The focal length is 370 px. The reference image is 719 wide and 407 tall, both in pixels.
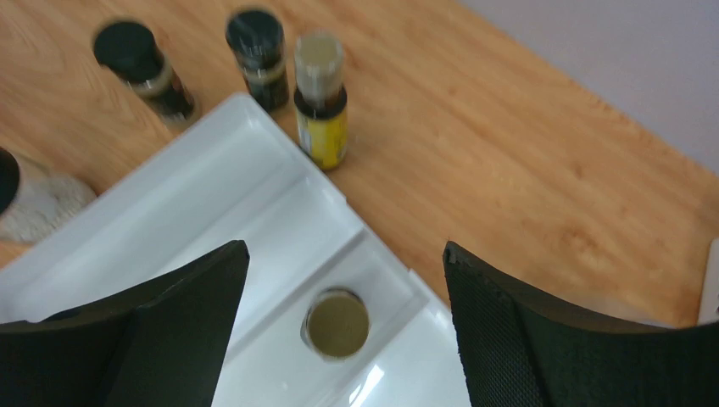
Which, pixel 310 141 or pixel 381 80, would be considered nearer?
pixel 310 141

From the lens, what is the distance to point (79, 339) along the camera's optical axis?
63 millimetres

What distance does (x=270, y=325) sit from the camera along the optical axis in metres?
0.307

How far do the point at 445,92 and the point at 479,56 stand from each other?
0.196ft

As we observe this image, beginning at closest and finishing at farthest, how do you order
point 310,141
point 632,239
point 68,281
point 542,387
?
point 542,387 → point 310,141 → point 68,281 → point 632,239

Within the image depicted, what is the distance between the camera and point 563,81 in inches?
15.23

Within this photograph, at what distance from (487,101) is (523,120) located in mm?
42

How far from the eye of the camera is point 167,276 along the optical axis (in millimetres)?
103

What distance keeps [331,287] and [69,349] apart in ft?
0.860

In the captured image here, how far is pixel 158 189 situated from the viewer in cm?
32.7

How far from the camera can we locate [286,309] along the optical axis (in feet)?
1.018

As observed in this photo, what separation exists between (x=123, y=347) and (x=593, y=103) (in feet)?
1.478

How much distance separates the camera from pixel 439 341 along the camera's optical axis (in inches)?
12.33

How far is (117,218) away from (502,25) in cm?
42.8

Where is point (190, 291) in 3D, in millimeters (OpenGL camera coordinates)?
(-47, -25, -102)

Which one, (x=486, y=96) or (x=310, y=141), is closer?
(x=310, y=141)

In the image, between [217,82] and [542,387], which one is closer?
[542,387]

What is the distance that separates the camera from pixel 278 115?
351 mm

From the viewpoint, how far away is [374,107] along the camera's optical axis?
0.366 m

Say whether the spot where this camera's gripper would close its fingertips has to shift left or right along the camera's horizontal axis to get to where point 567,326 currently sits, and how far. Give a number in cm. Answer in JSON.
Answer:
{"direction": "right", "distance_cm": 4.3}

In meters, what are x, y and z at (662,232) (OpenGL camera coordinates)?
(0.300, -0.031, -0.353)

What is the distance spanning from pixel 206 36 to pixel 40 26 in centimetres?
16.3

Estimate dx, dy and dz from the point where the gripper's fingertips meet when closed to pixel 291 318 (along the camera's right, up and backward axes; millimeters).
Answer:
(-49, -80, -160)

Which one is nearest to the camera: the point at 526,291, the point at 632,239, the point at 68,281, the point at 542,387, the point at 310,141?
the point at 542,387

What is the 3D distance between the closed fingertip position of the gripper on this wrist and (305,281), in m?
0.179

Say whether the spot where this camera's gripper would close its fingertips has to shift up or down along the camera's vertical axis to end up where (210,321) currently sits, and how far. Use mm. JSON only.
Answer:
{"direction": "down", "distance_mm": 19}

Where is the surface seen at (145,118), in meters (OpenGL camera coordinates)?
(-0.202, 0.080, -0.347)
